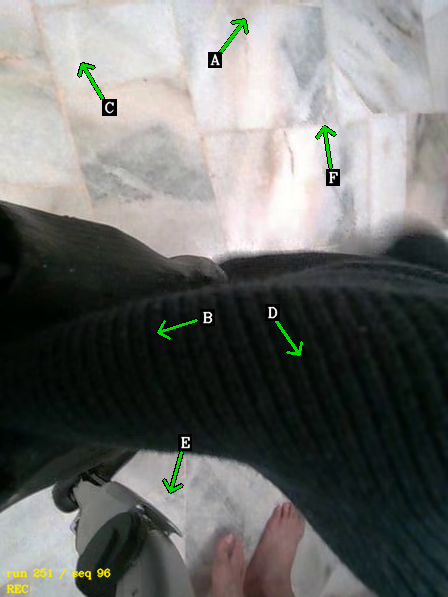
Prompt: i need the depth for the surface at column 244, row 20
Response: 76.2 cm

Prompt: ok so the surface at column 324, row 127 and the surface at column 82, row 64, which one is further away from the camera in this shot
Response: the surface at column 324, row 127

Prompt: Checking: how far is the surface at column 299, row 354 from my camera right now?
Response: 6.0 cm

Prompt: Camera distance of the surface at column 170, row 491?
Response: 74.8 cm

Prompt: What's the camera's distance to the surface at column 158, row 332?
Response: 6.7 cm

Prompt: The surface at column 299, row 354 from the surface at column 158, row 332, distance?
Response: 2.5 cm

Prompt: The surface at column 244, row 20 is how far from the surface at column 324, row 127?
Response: 27.0 cm

